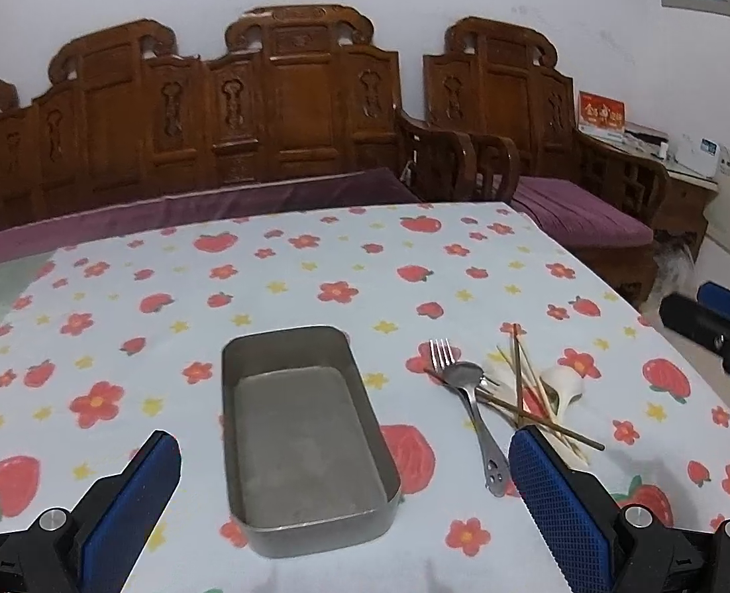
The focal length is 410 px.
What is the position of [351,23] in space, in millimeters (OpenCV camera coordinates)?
(-36, -982, 1225)

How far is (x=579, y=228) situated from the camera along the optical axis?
105.4 cm

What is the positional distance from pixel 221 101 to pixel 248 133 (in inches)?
6.17

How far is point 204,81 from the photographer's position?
1202 millimetres

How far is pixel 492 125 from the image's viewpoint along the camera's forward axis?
1.468 metres

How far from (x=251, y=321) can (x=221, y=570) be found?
1.043ft

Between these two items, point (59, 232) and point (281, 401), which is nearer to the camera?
point (281, 401)

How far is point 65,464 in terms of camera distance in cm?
29.4

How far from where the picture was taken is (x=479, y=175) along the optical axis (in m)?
1.112

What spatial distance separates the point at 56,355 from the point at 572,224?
1.224 m

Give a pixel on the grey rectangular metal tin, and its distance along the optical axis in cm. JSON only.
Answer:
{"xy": [306, 432], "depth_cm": 35.7}

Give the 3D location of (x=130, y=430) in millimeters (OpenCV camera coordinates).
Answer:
(-234, 132, 342)

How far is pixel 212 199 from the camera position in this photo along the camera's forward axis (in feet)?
3.975

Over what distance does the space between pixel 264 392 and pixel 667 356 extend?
0.537 m

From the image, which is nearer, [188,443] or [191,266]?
[188,443]

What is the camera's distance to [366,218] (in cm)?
78.8

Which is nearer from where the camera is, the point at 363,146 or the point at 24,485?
the point at 24,485

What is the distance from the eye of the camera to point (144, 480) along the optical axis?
0.277ft
